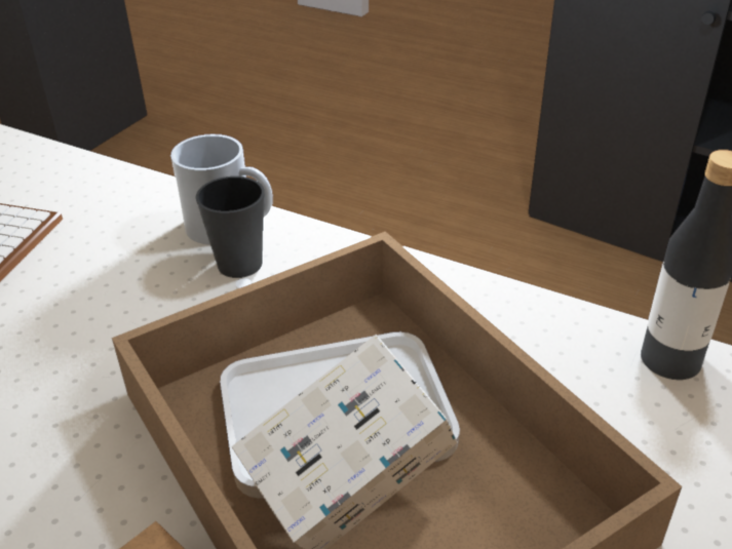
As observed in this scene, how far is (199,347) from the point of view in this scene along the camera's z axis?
804 mm

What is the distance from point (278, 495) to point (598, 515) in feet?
0.872

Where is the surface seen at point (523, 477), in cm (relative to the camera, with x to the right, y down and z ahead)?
(13.6, 17.6, 70.9)

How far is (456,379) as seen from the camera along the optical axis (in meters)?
0.804

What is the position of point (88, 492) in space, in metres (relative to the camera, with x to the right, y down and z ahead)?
(-0.238, 0.187, 0.711)

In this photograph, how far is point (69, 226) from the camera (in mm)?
1029

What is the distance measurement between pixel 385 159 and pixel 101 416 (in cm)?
182.5

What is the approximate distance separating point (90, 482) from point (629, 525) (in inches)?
17.63

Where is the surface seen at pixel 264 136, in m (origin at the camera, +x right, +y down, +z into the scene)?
(-0.325, -0.440, 2.637)

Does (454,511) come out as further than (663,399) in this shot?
No

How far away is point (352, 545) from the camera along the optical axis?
0.661 meters

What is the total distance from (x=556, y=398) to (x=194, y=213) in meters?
0.489

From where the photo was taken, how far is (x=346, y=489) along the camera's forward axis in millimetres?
610

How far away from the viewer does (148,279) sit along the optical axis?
0.942 meters

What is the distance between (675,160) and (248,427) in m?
1.485

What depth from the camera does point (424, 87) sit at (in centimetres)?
290.1

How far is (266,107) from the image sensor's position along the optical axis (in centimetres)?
280.1

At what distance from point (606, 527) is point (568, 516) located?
94 millimetres

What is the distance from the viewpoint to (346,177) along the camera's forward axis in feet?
7.992

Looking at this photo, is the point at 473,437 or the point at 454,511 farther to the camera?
the point at 473,437
